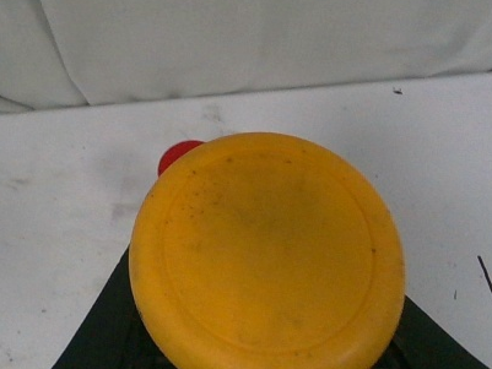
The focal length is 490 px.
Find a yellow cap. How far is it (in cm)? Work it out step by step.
Position in the image: (268, 255)
Endpoints: (130, 269), (403, 269)
Size in the image = 403 − 130 = 273 px
Actual size ≈ 3.7 cm
Depth = focal length × actual size ÷ size in the image = 490 × 3.7 ÷ 273 = 6.6 cm
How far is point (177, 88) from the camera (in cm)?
38.2
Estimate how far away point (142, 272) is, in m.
0.068
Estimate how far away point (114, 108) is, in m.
0.404
